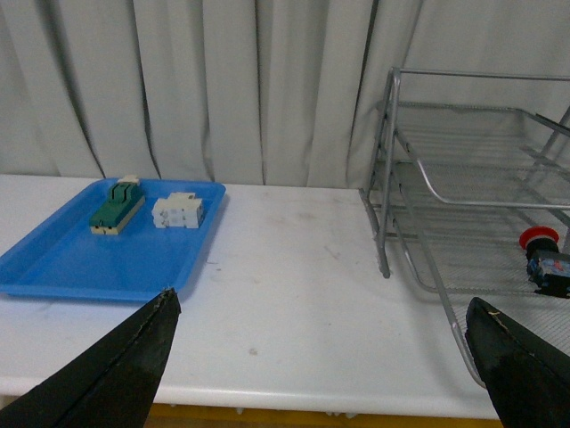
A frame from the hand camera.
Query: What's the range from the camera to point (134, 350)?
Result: 77 mm.
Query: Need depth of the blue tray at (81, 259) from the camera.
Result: 532 mm.
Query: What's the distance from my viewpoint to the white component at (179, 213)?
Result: 581 mm.
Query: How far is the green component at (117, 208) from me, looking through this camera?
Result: 595 mm.
